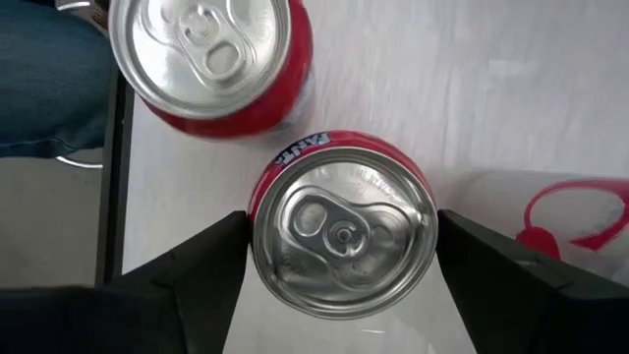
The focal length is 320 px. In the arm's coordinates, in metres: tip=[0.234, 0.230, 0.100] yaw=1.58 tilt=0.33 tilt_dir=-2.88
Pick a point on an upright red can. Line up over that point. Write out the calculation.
Upright red can: pixel (338, 226)
Spot straight below the gripper: (343, 231)
Error right in the picture ≈ -0.002 m
Error up in the picture ≈ 0.004 m
Picture right, in the arm's axes = (cos(yaw), sin(yaw)) = (cos(1.58), sin(1.58)) = (-0.009, 1.000)
Picture up, in the arm's axes = (-sin(yaw), cos(yaw)) = (-1.000, -0.009)
Move = error right · picture right + error up · picture up = -0.002 · (-0.009, 1.000) + 0.004 · (-1.000, -0.009) = (-0.004, -0.002) m
Target = tip + move = (0.234, 0.230) + (-0.004, -0.002) = (0.230, 0.228) m
Distance to move = √((-0.004)² + (-0.002)²) = 0.004 m
Already lined up (within 0.02 m)? 0.004 < 0.02, so yes
